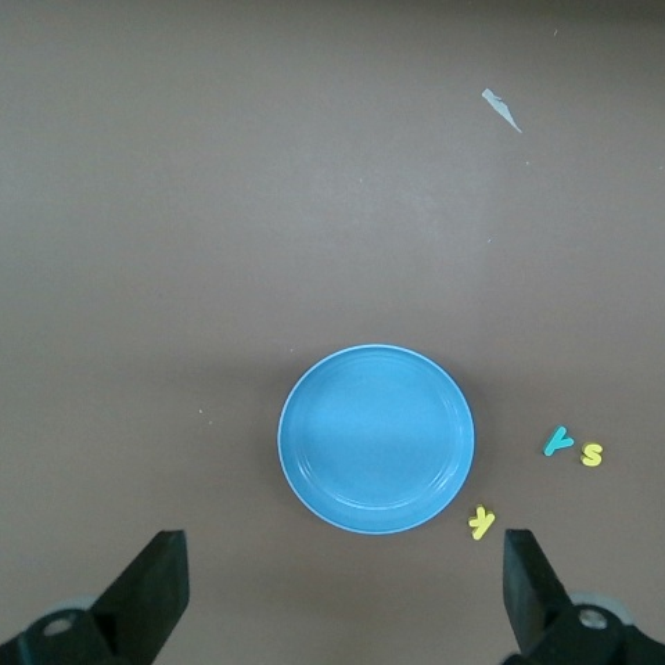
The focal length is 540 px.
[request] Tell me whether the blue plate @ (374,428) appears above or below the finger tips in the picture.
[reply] above
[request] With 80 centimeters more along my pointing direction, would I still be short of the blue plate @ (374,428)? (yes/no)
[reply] no
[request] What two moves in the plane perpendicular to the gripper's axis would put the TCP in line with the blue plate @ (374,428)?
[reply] right: 0.3 centimeters; down: 6.6 centimeters
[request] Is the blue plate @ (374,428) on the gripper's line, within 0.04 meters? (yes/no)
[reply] no
